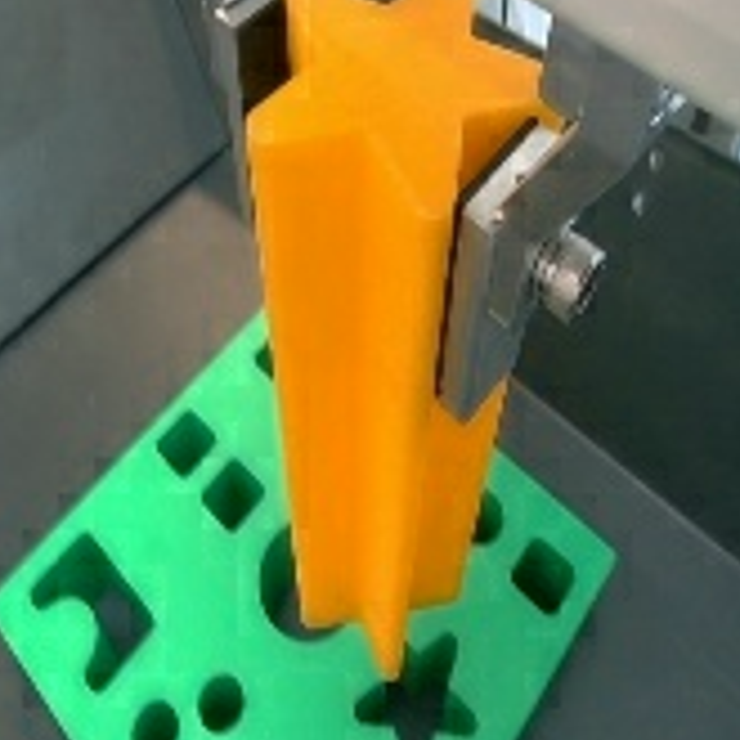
- Does this frame include the green block? Write 1 for yes and 0 for no.
= 1
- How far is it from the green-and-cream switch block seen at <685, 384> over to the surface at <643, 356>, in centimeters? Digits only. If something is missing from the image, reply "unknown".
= unknown
